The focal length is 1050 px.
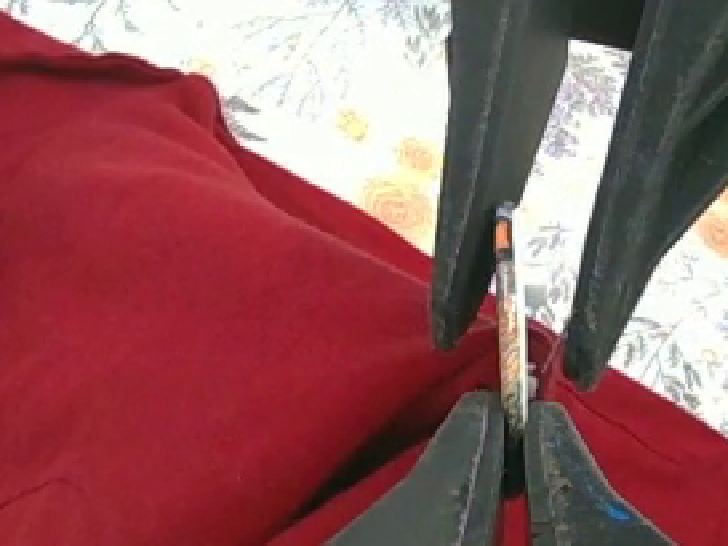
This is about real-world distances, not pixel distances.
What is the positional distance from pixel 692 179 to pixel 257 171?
14.00 inches

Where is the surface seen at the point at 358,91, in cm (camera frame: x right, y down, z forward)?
(-0.1, -9.9, 58.1)

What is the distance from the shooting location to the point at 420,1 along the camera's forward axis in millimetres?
642

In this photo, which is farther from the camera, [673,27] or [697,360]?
[697,360]

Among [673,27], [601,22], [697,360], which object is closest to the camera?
[673,27]

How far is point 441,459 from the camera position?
115 mm

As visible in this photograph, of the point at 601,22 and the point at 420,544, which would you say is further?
the point at 601,22

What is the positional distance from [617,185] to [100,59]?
1.363 feet

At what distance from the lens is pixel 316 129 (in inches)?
21.85

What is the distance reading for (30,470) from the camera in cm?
40.6

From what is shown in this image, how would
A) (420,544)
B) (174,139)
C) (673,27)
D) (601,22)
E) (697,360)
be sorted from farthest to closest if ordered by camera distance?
(697,360) > (174,139) > (601,22) > (673,27) > (420,544)

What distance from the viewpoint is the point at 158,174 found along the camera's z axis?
1.625 ft

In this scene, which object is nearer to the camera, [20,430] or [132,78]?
[20,430]

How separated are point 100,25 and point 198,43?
48mm

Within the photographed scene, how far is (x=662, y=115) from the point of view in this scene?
0.139m

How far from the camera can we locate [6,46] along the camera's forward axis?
19.89 inches

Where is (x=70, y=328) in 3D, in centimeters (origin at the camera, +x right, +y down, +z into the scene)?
(-11.6, 2.3, 44.4)

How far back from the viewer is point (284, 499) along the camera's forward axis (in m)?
0.421

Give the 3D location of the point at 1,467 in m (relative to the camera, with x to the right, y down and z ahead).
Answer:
(-0.131, 0.071, 0.403)

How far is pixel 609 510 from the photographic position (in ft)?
0.319

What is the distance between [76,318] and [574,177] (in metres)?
0.300

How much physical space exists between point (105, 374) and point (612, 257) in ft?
1.069

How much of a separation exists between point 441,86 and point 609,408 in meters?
0.213
